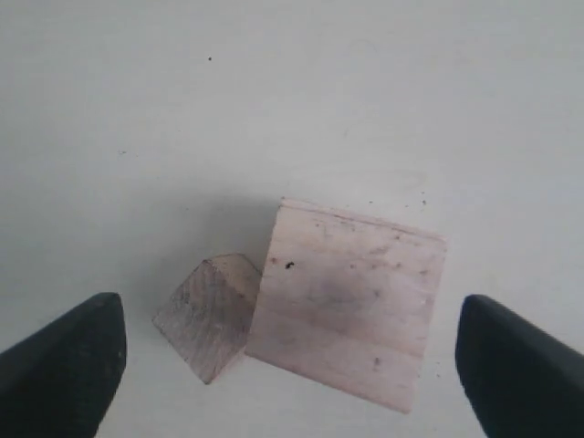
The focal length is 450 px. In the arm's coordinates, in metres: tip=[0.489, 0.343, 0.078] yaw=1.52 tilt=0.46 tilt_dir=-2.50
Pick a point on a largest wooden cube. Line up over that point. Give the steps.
Largest wooden cube: at (349, 286)
Spot straight below the gripper: (321, 291)
Offset right in the image ≈ 0.011 m
Offset up in the image ≈ 0.003 m
Image right, in the arm's axes = (cos(yaw), sin(yaw)) = (cos(1.52), sin(1.52)) = (0.051, 0.999)
Image up, in the arm's axes = (-sin(yaw), cos(yaw)) = (-0.999, 0.051)
Move = offset right * image right + offset up * image up = 0.011 * (0.051, 0.999) + 0.003 * (-0.999, 0.051) = (-0.002, 0.011) m
Goal = tip + move = (0.489, 0.343) + (-0.002, 0.011) = (0.487, 0.354) m
Length of the move = sqrt((-0.002)^2 + 0.011^2) = 0.011 m
Lined up before the move (within 0.02 m)? 0.011 < 0.02, so yes
